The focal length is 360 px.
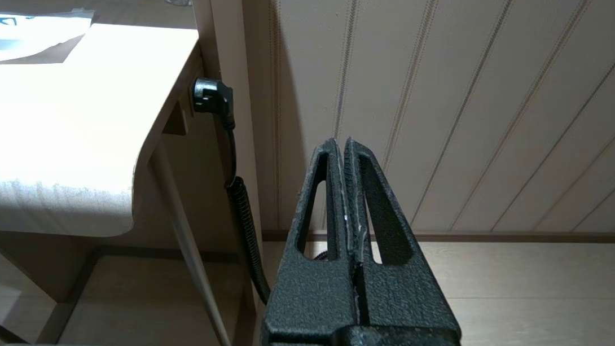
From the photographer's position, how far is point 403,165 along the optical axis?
0.855 metres

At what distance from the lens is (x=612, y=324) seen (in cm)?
91.8

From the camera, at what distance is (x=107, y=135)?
10.58 inches

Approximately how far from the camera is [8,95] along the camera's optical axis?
0.293 metres

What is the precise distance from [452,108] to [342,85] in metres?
0.227

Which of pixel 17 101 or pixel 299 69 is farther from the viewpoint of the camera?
pixel 299 69

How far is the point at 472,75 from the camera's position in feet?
2.143

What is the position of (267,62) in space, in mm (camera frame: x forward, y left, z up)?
(652, 73, 199)

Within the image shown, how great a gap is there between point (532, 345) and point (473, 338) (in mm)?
141

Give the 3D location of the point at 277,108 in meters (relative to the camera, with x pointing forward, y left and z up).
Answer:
(0.734, 0.061, 0.132)

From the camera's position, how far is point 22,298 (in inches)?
39.71

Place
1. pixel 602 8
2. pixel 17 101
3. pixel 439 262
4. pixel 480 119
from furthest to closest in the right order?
pixel 439 262, pixel 480 119, pixel 602 8, pixel 17 101

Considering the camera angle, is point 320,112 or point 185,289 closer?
point 320,112

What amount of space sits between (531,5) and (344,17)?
29.1cm

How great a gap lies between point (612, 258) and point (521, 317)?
36.6cm

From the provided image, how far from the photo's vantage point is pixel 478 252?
104.6cm

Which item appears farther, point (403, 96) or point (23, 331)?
point (23, 331)

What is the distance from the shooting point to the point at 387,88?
2.255 feet

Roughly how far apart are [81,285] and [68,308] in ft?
0.213

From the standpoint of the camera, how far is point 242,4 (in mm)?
567

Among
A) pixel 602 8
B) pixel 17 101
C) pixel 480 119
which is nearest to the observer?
pixel 17 101

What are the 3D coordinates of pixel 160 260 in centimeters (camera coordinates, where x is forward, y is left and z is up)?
(108.3, 43.5, -25.8)

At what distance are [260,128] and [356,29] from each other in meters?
0.295
